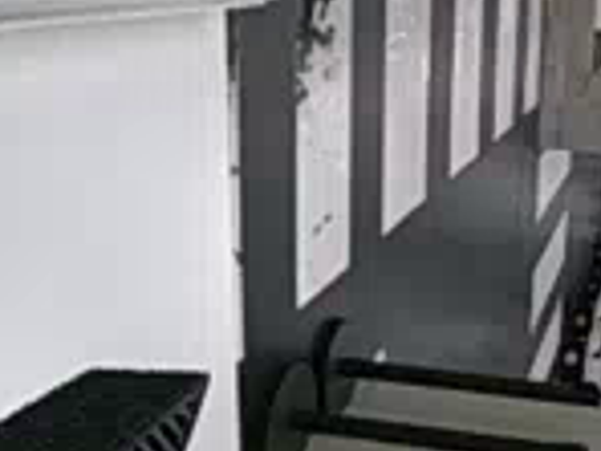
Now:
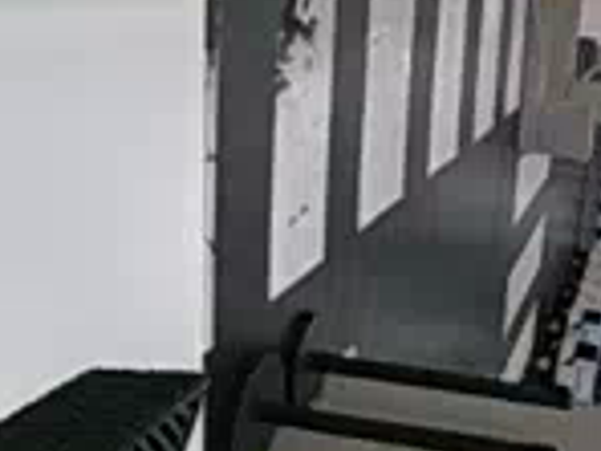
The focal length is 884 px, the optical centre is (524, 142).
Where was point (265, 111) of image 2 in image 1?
[286, 123]
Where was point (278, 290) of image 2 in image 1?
[305, 298]
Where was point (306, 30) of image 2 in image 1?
[324, 39]
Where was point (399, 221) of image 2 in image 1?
[422, 223]
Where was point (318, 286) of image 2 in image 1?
[345, 292]
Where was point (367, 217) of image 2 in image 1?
[390, 221]
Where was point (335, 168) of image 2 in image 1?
[357, 175]
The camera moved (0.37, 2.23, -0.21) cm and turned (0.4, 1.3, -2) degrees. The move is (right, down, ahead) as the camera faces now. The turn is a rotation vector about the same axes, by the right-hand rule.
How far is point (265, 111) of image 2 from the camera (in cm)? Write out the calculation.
In image 1: (286, 123)
Lens distortion: small
Without the rotation = (286, 123) rotated by (-0.4, -1.3, 2) degrees = (265, 120)
Disparity in y = 120 - 111 = 9 px, too small to triangulate
Depth ≈ 240.3 cm
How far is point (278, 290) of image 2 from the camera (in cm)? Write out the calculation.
In image 1: (305, 298)
Lens distortion: small
Without the rotation = (305, 298) rotated by (-0.4, -1.3, 2) degrees = (278, 297)
Disparity in y = 297 - 290 = 7 px, too small to triangulate
Depth ≈ 263.0 cm
